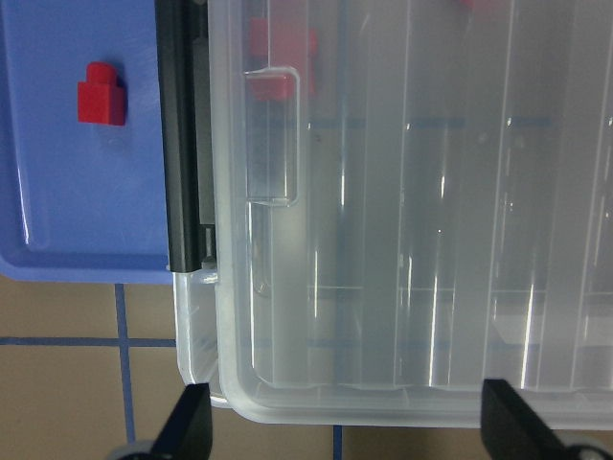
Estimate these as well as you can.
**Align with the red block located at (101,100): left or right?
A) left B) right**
A) left

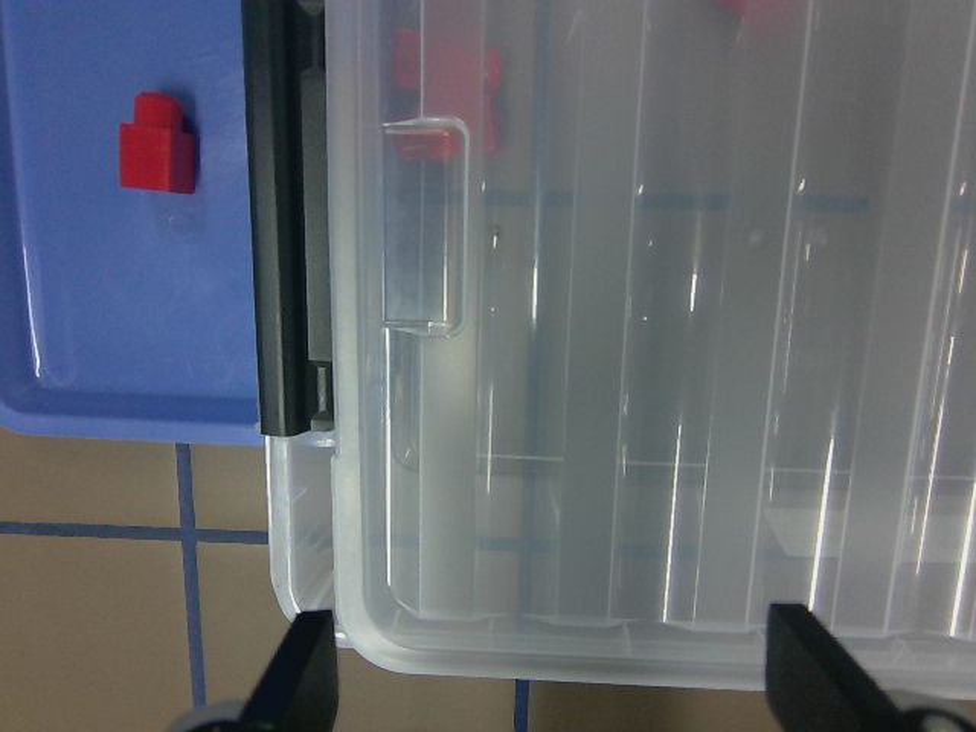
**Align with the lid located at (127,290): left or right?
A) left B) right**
A) left

